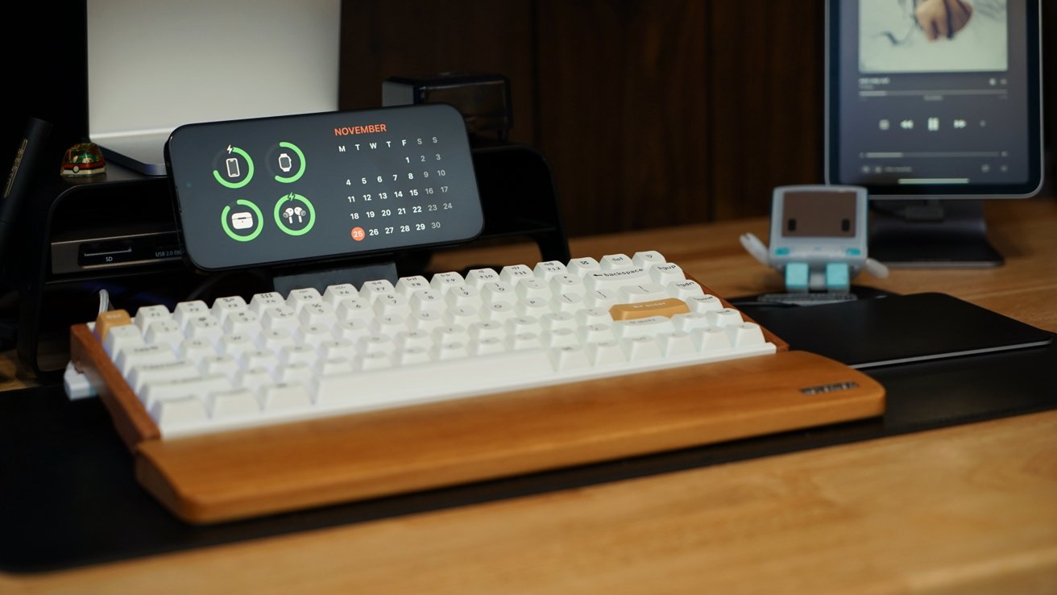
The actual distance between the wooden keyboard case near 470,430 and the small robot figure near 817,237 is close to 376 millimeters.
Measured across, the small robot figure near 817,237 comes to 72 millimeters.
In this image, the depth of the small robot figure near 817,237 is roughly 1009 millimeters.
The real-world length of the wooden keyboard case near 470,430 comes to approximately 301 millimeters.
From the lens, the wooden keyboard case near 470,430 is about 698 millimeters away.
